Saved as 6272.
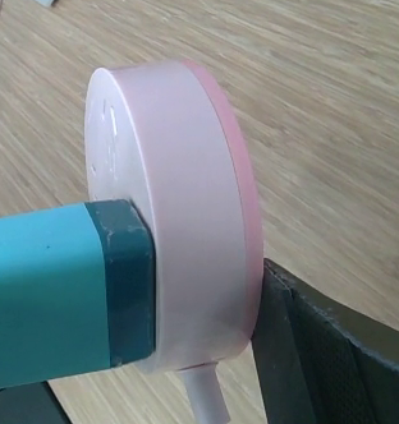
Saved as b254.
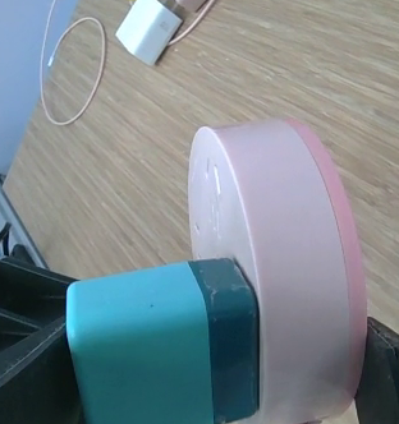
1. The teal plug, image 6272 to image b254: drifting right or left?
right
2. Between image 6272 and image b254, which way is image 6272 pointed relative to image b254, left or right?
right
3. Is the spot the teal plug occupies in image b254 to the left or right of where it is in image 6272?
right
